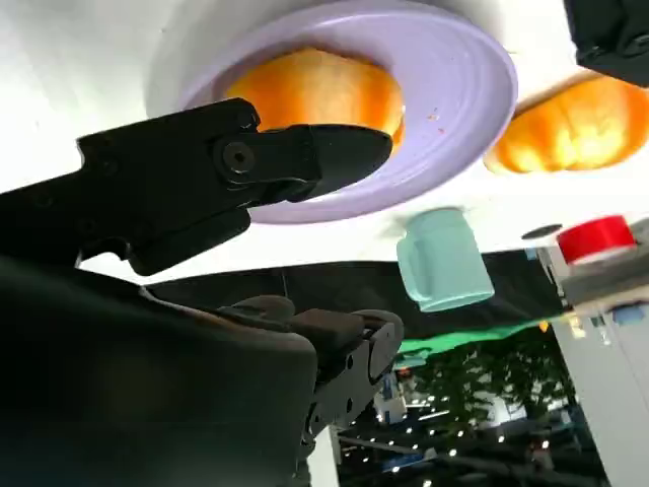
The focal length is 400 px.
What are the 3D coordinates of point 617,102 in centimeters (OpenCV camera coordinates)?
(17.8, -8.8, 23.9)

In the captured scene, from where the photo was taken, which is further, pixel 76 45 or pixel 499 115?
pixel 499 115

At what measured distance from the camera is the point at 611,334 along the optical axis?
198.7 centimetres

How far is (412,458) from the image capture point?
4850mm

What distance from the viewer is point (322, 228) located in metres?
0.41

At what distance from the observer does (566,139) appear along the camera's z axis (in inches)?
9.85

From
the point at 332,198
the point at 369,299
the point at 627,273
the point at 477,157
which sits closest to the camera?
the point at 477,157

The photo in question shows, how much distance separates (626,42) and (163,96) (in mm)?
183

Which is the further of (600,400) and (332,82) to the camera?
(600,400)

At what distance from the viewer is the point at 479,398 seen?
4.01m

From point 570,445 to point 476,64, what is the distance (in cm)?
523.2

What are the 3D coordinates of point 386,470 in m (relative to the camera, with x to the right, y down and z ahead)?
(0.763, 2.746, 4.854)

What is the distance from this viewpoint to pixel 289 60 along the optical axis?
16.2 cm

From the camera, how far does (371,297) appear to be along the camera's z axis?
0.88m

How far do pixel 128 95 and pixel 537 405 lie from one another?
15.058 ft

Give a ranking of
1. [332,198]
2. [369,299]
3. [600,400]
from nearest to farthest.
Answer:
[332,198] < [369,299] < [600,400]

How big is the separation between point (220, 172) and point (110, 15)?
119 mm

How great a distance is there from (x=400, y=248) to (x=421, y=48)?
0.801 ft

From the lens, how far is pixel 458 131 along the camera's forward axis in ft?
0.85

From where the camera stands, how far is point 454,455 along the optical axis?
4716 millimetres

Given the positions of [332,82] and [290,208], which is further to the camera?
[290,208]

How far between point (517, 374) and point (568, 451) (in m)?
1.23

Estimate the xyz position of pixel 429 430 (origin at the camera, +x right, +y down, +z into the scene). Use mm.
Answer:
(1283, 2252, 4848)
